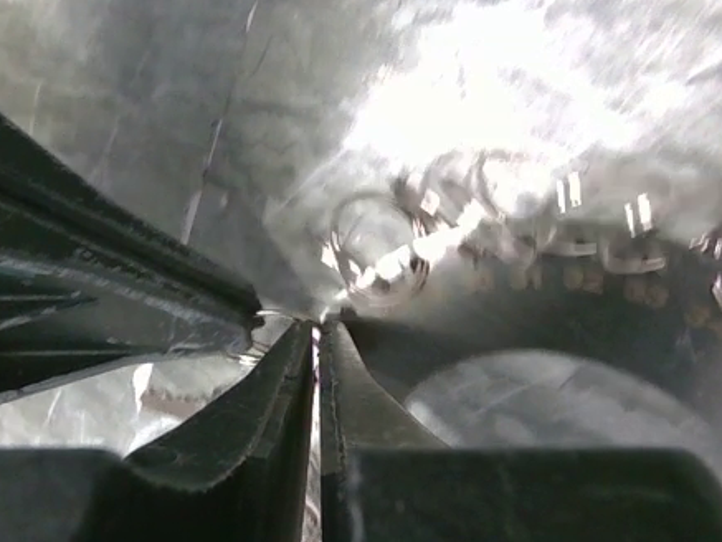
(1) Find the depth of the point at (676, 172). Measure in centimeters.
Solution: 11.0 centimeters
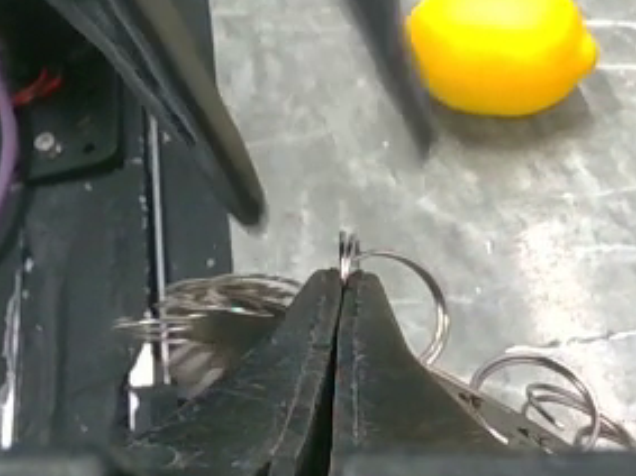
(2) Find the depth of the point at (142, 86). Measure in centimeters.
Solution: 14.1 centimeters
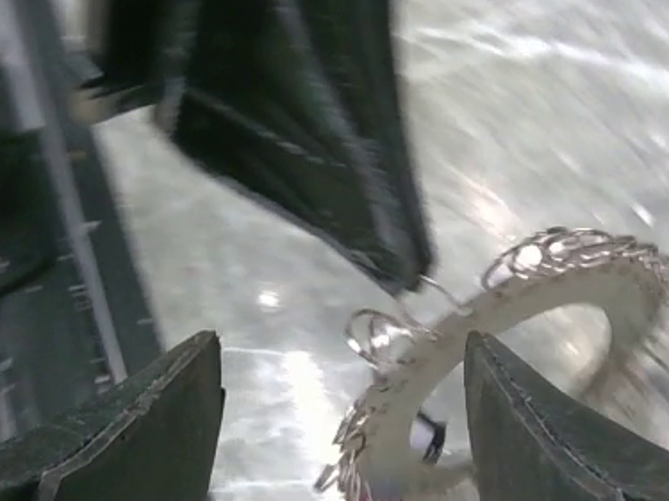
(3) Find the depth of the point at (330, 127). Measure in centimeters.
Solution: 17.4 centimeters
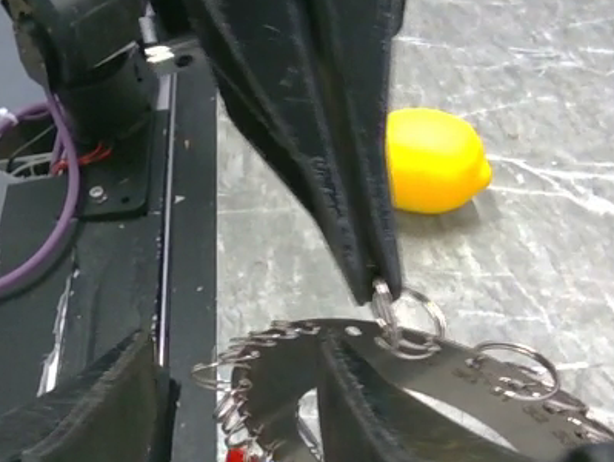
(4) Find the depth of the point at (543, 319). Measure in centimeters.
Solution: 37.1 centimeters
